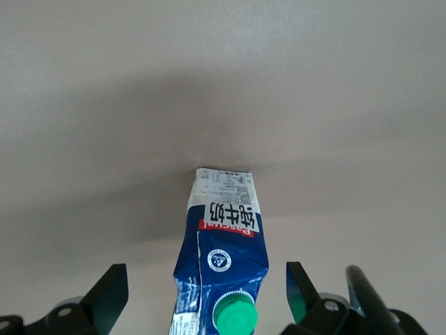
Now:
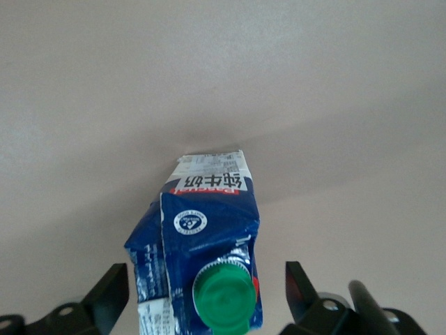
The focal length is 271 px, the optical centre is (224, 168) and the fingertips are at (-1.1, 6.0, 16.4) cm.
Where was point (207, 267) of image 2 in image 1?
[226, 295]
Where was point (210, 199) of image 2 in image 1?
[232, 239]
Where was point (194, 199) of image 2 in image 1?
[220, 238]
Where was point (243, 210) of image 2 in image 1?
[257, 257]
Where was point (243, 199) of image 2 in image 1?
[256, 243]
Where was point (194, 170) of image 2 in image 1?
[212, 192]
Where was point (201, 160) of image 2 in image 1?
[217, 178]
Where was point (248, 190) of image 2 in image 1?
[259, 230]
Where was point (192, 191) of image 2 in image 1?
[218, 227]
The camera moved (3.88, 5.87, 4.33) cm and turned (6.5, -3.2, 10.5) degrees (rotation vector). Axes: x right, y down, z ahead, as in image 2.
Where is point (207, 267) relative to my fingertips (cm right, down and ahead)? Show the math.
Match in image 1: (226, 295)
Lens distortion: small
Without the rotation = (226, 295) rotated by (-6.5, 3.2, -10.5) degrees = (269, 331)
Disparity in y = 331 - 267 = 64 px
Pixels from centre = 331 - 168 = 163 px
Depth = (focal length × move down - pixels from centre × move ahead) / disparity = (271 × 5.87 - 163 × 4.33) / 64 = (1590.77 - 705.79) / 64 = 884.98 / 64 = 13.8 cm
Right of the camera = (x - centre x) × depth / focal length = (207 - 224) × 13.8 / 271 = -0.9 cm
Down from the camera = (y - centre y) × depth / focal length = (267 - 168) × 13.8 / 271 = 5.0 cm
Offset = (right, down, depth) - fingertips = (-0.9, 5.0, 13.8) - (-1.1, 6.0, 16.4) = (0.2, -1.0, -2.6) cm
Would closing now pinch that exact spot? maybe
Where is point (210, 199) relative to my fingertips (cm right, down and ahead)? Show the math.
Match in image 1: (232, 239)
Lens distortion: small
Without the rotation = (232, 239) rotated by (-6.5, 3.2, -10.5) degrees = (264, 269)
Disparity in y = 269 - 199 = 70 px
Pixels from centre = 269 - 168 = 101 px
Depth = (focal length × move down - pixels from centre × move ahead) / disparity = (271 × 5.87 - 101 × 4.33) / 70 = (1590.77 - 437.33) / 70 = 1153.44 / 70 = 16.5 cm
Right of the camera = (x - centre x) × depth / focal length = (210 - 224) × 16.5 / 271 = -0.9 cm
Down from the camera = (y - centre y) × depth / focal length = (199 - 168) × 16.5 / 271 = 1.9 cm
Offset = (right, down, depth) - fingertips = (-0.9, 1.9, 16.5) - (-1.1, 6.0, 16.4) = (0.2, -4.1, 0.1) cm
Would closing now pinch that exact spot? no
